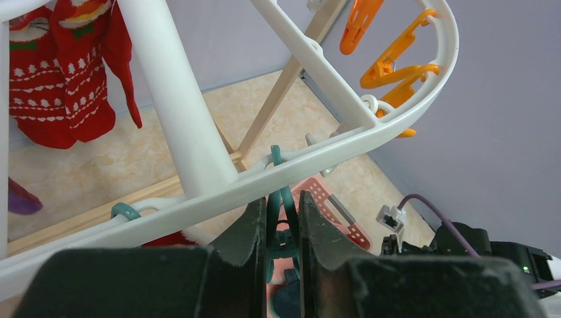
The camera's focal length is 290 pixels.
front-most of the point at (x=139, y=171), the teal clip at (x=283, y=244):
The teal clip at (x=283, y=244)
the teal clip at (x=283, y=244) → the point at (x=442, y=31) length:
0.18 m
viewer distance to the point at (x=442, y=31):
0.19 m
